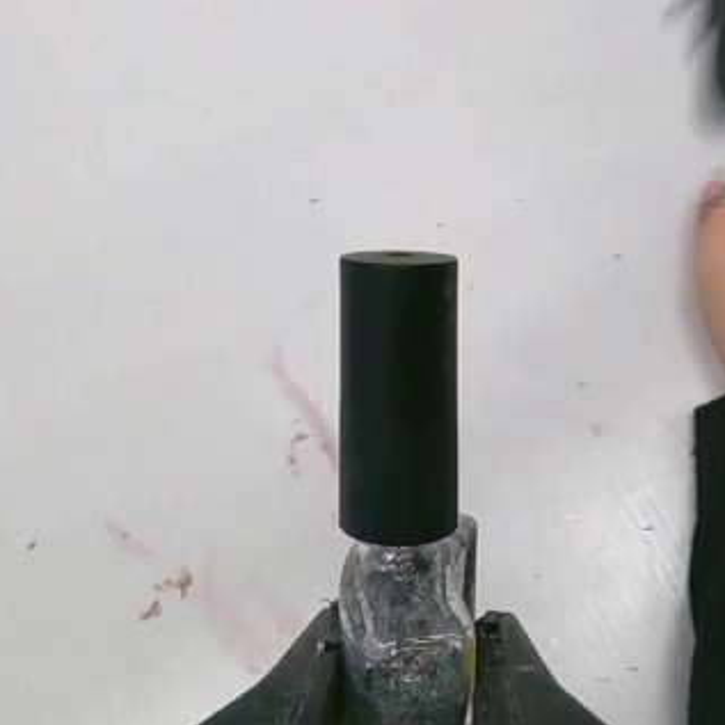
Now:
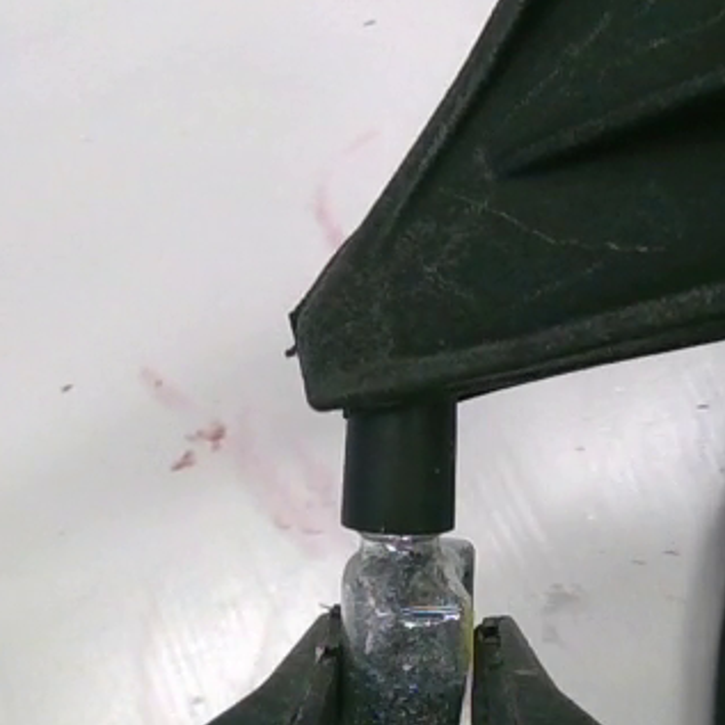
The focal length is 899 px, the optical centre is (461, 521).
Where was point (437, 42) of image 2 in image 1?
[378, 216]
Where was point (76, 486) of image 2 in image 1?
[42, 641]
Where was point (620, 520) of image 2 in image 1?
[581, 641]
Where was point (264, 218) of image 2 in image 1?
[223, 376]
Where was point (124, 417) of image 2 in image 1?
[90, 570]
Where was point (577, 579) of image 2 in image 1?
hidden
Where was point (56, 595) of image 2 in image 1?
out of view
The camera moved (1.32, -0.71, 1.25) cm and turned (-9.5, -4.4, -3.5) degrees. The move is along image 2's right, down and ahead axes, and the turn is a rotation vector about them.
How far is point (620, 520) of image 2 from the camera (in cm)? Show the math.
Same point in image 1: (581, 641)
Lens distortion: small
Without the rotation = (581, 641) rotated by (9.5, 4.4, 3.5) degrees = (648, 501)
Shift in x = 648 − 620 = 28 px
Pixels from centre = 648 − 461 = 187 px
Depth = (focal length × move right − pixels from centre × move ahead) / shift = (899 × 1.32 − 187 × 1.25) / 28 = (1186.68 − 233.75) / 28 = 952.93 / 28 = 34.0 cm
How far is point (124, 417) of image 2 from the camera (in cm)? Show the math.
Same point in image 1: (90, 570)
Lens distortion: small
Without the rotation = (90, 570) rotated by (9.5, 4.4, 3.5) degrees = (169, 401)
Shift in x = 169 − 124 = 45 px
Pixels from centre = 169 − 461 = -292 px
Depth = (focal length × move right − pixels from centre × move ahead) / shift = (899 × 1.32 − (-292) × 1.25) / 45 = (1186.68 − (-365)) / 45 = 1551.68 / 45 = 34.5 cm
